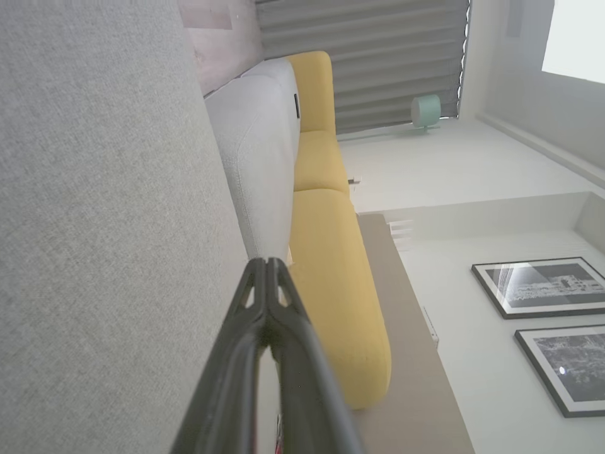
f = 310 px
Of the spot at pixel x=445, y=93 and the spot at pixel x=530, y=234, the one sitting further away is the spot at pixel x=445, y=93.
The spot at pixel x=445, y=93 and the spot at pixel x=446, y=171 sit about 157 cm from each other.
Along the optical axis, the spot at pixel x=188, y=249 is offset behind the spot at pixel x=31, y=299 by 14 cm.
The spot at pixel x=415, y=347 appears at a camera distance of 121 cm.
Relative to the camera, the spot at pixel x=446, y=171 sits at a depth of 257 cm.
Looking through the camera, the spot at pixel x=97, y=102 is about 17 cm away.
